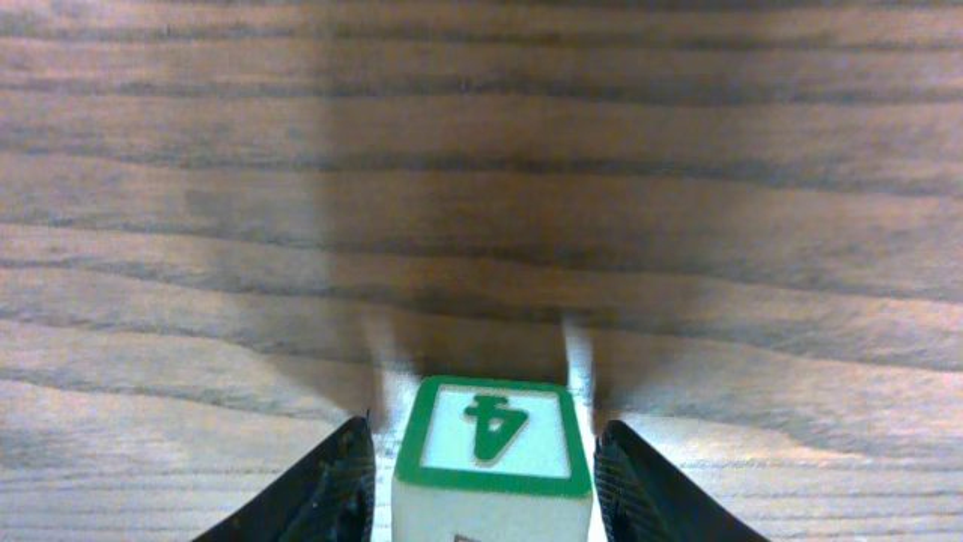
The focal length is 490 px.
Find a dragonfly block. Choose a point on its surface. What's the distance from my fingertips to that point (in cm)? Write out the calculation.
Where the fingertips would meet: at (481, 445), depth: about 9.5 cm
Dragonfly block: at (492, 482), depth: about 7.3 cm
Forward = object depth - fingertip depth = 7.3 - 9.5 = -2.2 cm
Right of the fingertips: about 0.2 cm
Down from the fingertips: about -0.2 cm
Distance = sqrt(forward^2 + right^2 + down^2) = sqrt((-2.2)^2 + 0.2^2 + (-0.2)^2) = 2.2 cm
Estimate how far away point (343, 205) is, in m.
0.09
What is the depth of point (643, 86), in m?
0.08
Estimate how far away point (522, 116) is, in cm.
8.3
